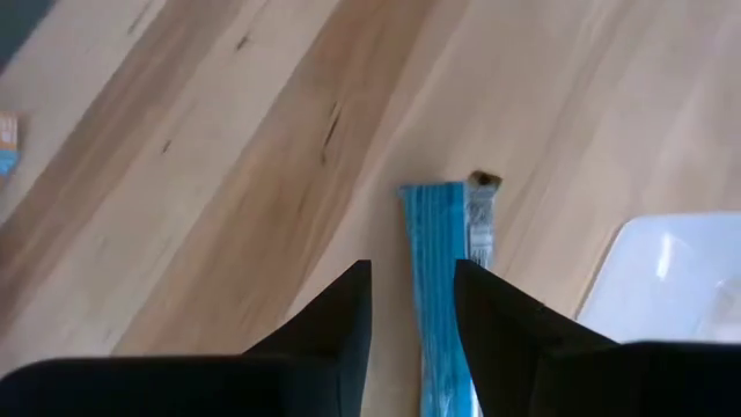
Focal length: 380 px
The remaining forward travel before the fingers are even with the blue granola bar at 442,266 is 2.6cm.
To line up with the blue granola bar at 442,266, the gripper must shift right.
